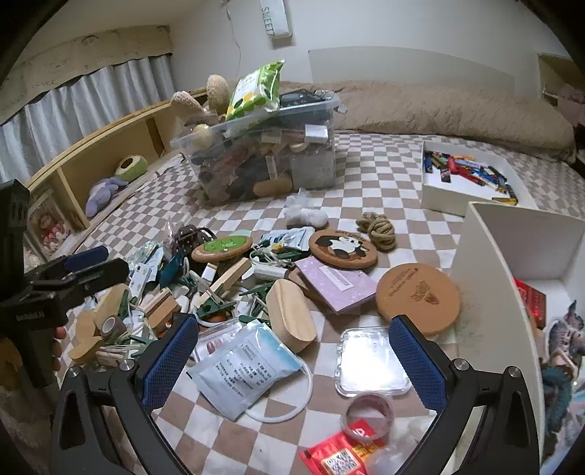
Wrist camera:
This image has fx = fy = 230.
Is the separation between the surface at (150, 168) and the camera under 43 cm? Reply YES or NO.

NO

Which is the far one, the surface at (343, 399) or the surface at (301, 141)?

the surface at (301, 141)

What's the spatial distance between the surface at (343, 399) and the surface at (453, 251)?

roughly 25.9 cm

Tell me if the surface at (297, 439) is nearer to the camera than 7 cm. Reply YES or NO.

NO

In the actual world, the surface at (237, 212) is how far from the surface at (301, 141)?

roughly 20.6 cm

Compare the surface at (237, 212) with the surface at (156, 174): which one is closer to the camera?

the surface at (237, 212)

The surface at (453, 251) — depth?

roughly 27.9 cm

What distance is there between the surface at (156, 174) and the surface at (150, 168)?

roughly 15.5 cm

